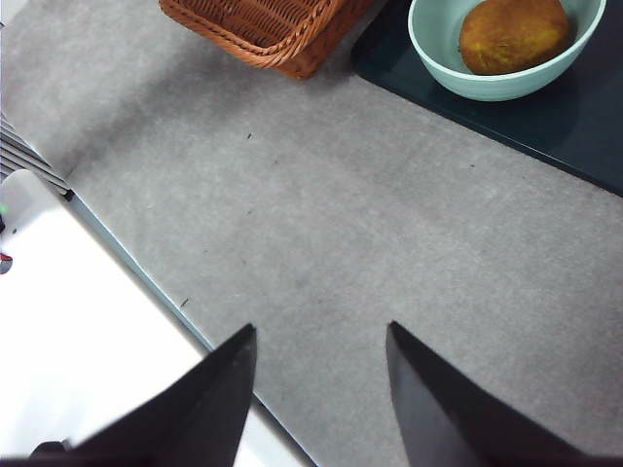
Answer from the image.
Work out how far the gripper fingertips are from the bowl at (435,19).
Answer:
29.2 cm
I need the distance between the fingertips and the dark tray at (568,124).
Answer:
26.7 cm
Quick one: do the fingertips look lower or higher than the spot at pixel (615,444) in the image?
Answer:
higher
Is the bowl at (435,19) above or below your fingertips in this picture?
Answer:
above
